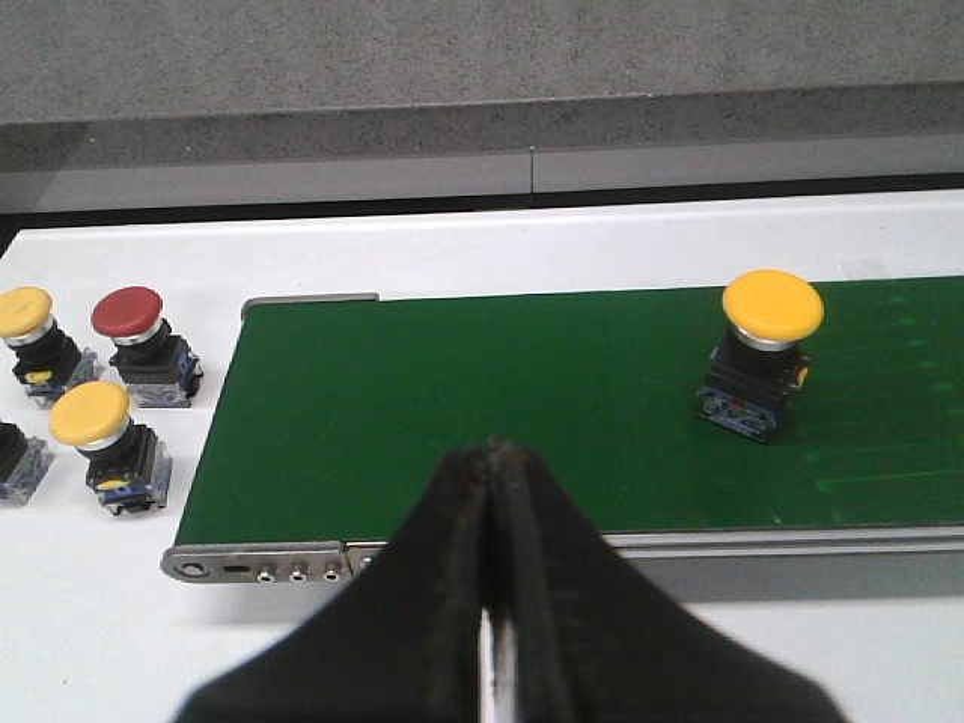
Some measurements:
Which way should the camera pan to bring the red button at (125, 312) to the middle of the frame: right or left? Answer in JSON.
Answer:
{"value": "left"}
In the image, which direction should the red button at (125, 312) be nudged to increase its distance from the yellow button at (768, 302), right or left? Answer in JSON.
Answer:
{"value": "left"}
